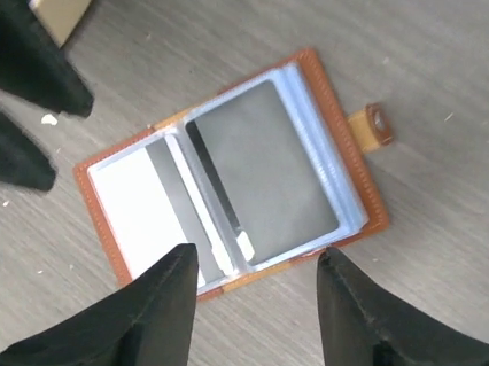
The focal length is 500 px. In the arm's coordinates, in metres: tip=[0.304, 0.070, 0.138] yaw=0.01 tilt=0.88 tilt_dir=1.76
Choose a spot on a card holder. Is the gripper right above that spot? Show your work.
Card holder: pixel (240, 179)
Spot straight below the gripper: (303, 228)
Error right in the picture ≈ -0.034 m
Error up in the picture ≈ 0.026 m
Picture right, in the arm's axes = (cos(yaw), sin(yaw)) = (cos(0.01), sin(0.01)) = (1.000, 0.010)
Picture up, in the arm's axes = (-sin(yaw), cos(yaw)) = (-0.010, 1.000)
Move = error right · picture right + error up · picture up = -0.034 · (1.000, 0.010) + 0.026 · (-0.010, 1.000) = (-0.034, 0.026) m
Target = tip + move = (0.304, 0.070) + (-0.034, 0.026) = (0.270, 0.096) m
Length of the move = √((-0.034)² + 0.026²) = 0.043 m
Lined up (within 0.02 m)? 0.043 ≥ 0.02, so no
